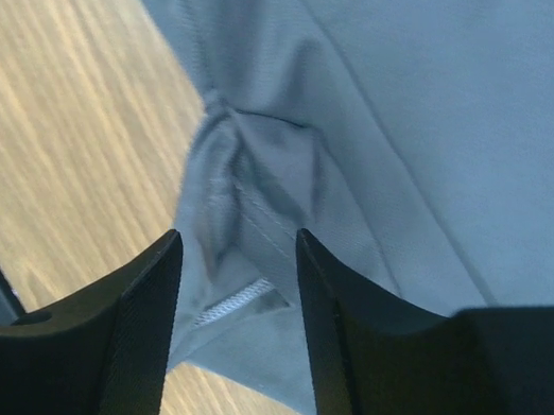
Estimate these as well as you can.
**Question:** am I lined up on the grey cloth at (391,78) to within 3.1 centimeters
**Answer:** no

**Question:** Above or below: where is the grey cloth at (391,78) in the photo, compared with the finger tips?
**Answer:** above

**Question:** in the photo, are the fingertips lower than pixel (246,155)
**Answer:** yes

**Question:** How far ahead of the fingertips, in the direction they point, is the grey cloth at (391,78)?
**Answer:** 42 millimeters

